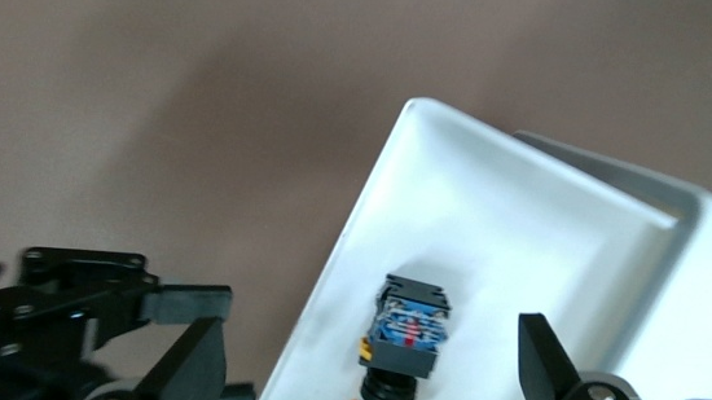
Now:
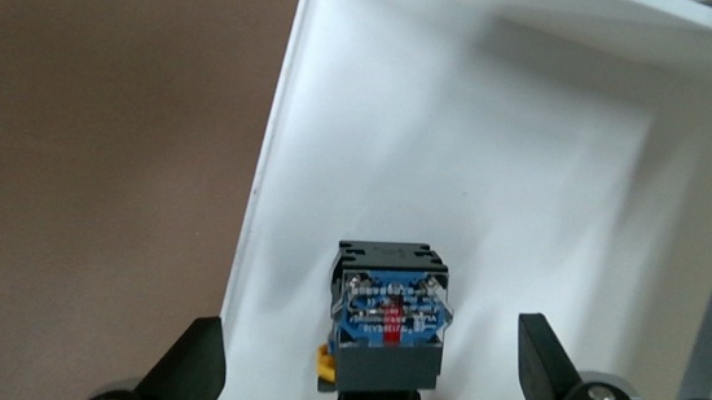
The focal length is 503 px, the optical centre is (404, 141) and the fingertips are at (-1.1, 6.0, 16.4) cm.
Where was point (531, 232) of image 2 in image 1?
[510, 292]
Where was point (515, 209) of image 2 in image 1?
[502, 275]
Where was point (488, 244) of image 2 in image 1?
[481, 296]
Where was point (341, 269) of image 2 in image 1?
[386, 295]
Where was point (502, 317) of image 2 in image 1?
[480, 344]
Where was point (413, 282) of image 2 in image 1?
[428, 312]
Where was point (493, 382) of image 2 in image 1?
[465, 385]
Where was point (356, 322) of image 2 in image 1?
[389, 328]
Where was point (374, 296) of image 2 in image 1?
[403, 315]
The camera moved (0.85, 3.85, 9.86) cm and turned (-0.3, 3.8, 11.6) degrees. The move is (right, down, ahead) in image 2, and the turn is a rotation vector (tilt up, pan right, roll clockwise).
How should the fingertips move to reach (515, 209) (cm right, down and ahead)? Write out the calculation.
Match in image 1: (502, 275)
Lens distortion: small
Without the rotation = (502, 275) rotated by (0.3, -3.8, -11.6) degrees = (492, 252)
Shift in y = 252 - 209 = 43 px
Pixels from centre = 252 - 141 = 111 px
Depth = (focal length * move down - pixels from centre * move ahead) / shift = (503 * 3.85 - 111 * 9.86) / 43 = (1936.55 - 1094.46) / 43 = 842.09 / 43 = 19.6 cm
Right of the camera = (x - centre x) * depth / focal length = (515 - 404) * 19.6 / 503 = 4.3 cm
Down from the camera = (y - centre y) * depth / focal length = (209 - 141) * 19.6 / 503 = 2.6 cm
From the fingertips = (right, down, depth) - fingertips = (4.3, 2.6, 19.6) - (-1.1, 6.0, 16.4) = (5.4, -3.4, 3.2) cm
Would closing now pinch that exact spot? no
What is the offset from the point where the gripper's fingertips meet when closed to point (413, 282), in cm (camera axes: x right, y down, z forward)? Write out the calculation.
Match in image 1: (428, 312)
Lens distortion: small
Without the rotation = (428, 312) rotated by (0.3, -3.8, -11.6) degrees = (428, 304)
Shift in y = 304 - 282 = 22 px
Pixels from centre = 304 - 141 = 163 px
Depth = (focal length * move down - pixels from centre * move ahead) / shift = (503 * 3.85 - 163 * 9.86) / 22 = (1936.55 - 1607.18) / 22 = 329.37 / 22 = 15.0 cm
Right of the camera = (x - centre x) * depth / focal length = (413 - 404) * 15.0 / 503 = 0.3 cm
Down from the camera = (y - centre y) * depth / focal length = (282 - 141) * 15.0 / 503 = 4.2 cm
From the fingertips = (right, down, depth) - fingertips = (0.3, 4.2, 15.0) - (-1.1, 6.0, 16.4) = (1.4, -1.8, -1.4) cm
Would closing now pinch that exact spot? no
